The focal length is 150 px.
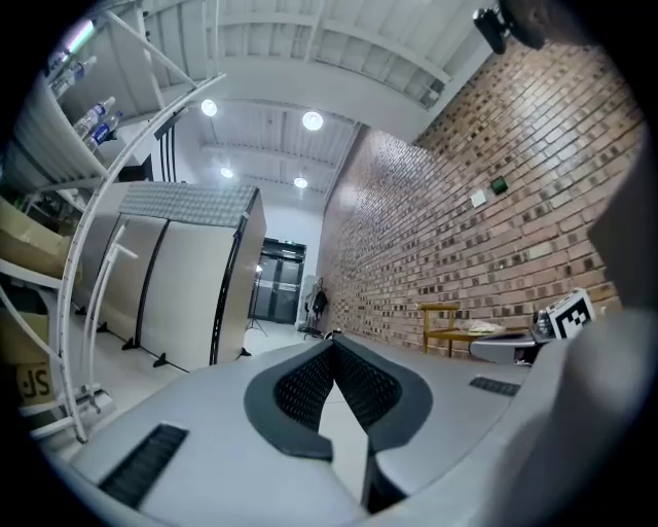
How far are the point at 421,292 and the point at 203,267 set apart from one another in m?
1.778

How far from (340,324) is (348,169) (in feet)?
13.238

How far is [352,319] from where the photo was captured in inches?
84.41

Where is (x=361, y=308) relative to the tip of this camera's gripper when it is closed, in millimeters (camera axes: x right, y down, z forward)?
(397, 589, 1854)

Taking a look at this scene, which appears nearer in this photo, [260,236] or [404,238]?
[404,238]

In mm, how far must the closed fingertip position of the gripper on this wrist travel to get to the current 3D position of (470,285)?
1007

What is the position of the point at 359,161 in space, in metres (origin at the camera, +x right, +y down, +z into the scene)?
(0.659, -2.263, 3.178)

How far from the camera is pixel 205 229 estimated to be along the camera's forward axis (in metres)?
1.171

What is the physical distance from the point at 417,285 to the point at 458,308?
17.30 inches

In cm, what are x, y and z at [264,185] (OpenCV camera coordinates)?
(-288.5, -323.4, 611.4)

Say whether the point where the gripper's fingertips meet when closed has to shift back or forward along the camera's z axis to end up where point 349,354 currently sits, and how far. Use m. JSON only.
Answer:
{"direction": "back", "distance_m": 0.019}

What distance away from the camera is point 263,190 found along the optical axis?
19.850 feet

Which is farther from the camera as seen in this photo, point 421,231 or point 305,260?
point 305,260

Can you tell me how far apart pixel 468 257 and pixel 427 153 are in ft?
3.535

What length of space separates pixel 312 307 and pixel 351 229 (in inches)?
75.48

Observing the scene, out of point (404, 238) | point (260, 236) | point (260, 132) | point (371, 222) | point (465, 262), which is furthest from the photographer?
point (260, 132)

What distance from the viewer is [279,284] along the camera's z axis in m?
5.499

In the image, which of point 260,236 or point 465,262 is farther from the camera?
point 260,236

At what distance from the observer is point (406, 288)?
4.103 feet

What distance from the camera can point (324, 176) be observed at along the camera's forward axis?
18.958 feet

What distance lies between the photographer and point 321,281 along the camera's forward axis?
382.7 cm

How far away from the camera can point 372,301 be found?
173.7 cm

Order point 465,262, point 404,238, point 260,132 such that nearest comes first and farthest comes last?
point 465,262 → point 404,238 → point 260,132

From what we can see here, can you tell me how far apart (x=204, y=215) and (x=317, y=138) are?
15.551 ft

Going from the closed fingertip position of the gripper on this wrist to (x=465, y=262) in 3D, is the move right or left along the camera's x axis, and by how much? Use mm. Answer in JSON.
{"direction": "right", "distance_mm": 813}

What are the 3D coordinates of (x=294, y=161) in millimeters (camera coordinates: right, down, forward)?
(-1291, -3530, 4930)

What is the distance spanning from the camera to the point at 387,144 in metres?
1.962
